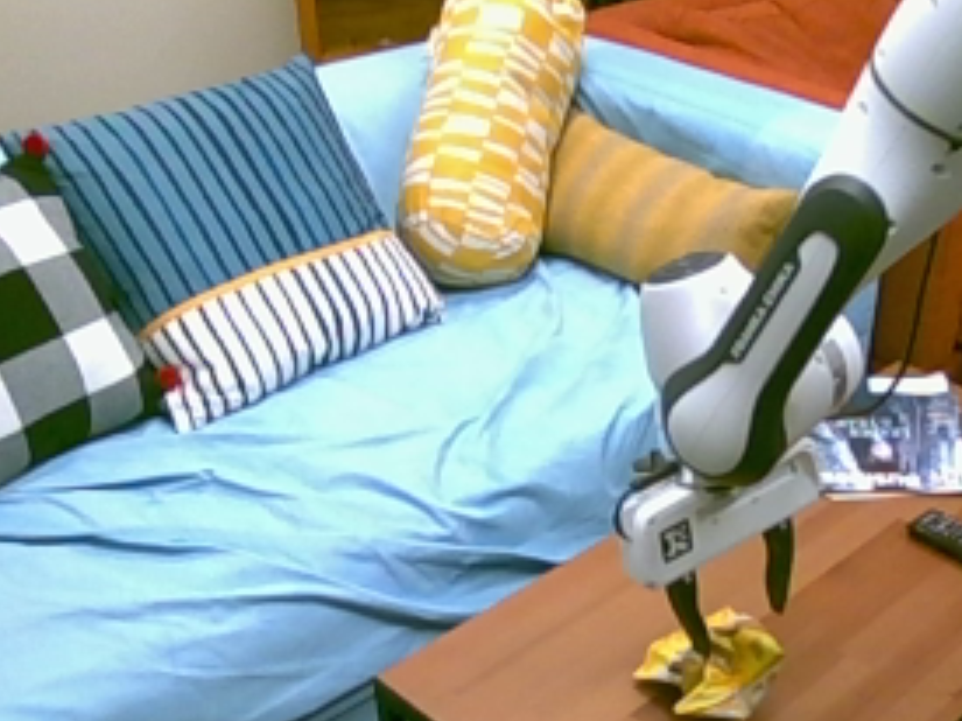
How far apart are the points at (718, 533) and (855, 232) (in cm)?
36.6
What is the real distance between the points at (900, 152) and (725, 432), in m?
0.225
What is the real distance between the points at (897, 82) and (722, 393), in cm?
23.8
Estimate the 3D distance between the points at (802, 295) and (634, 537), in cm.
30.0
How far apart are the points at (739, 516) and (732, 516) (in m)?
0.008
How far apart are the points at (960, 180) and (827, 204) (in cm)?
8.3
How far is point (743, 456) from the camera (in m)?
0.976
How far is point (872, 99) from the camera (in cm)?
86.2
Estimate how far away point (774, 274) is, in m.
0.907
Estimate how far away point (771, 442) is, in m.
0.972
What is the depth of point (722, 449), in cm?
97.7
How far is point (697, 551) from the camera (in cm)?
116.5
